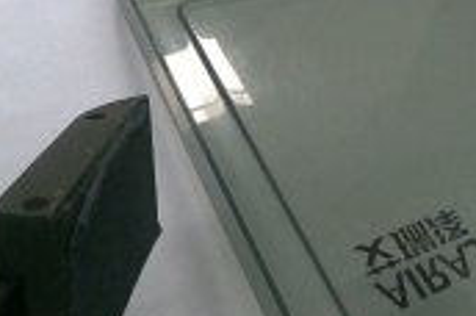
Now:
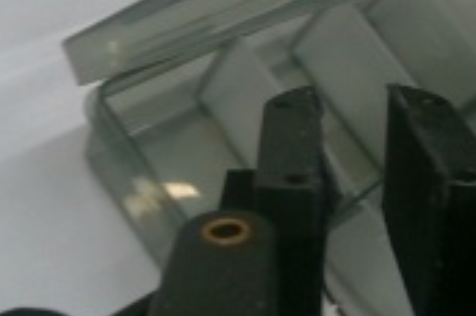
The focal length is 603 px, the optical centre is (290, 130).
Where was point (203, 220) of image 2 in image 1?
on the gripper
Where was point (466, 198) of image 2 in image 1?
on the gripper
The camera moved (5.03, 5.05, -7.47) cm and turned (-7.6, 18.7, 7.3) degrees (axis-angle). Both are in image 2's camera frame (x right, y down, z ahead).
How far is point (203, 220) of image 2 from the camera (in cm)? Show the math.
Match in image 1: it moves with the camera, so can't triangulate
Estimated depth: about 7.7 cm
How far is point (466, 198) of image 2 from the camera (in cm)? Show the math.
Match in image 1: it moves with the camera, so can't triangulate
Estimated depth: about 7.7 cm
